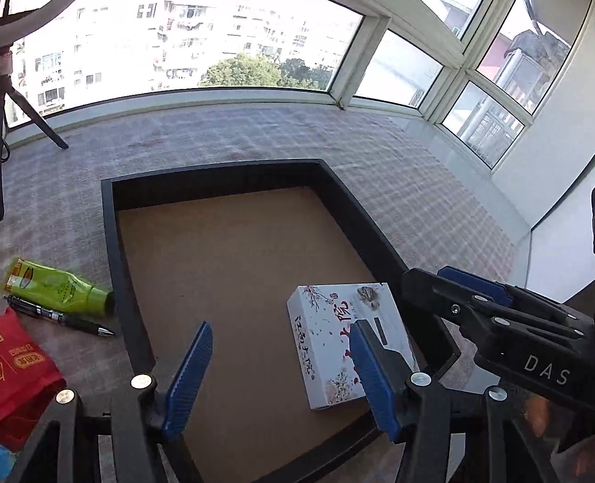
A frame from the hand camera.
The camera sees the black pen at (58, 315) at a depth of 0.183 m.
Going straight from pixel (389, 311) to the green tube at (53, 285) covers 0.359 m.
Of the pair pixel (250, 285) and the white flower-printed box at (325, 342), the one farther out is pixel (250, 285).
The green tube at (53, 285) has a depth from the camera of 0.196 m.
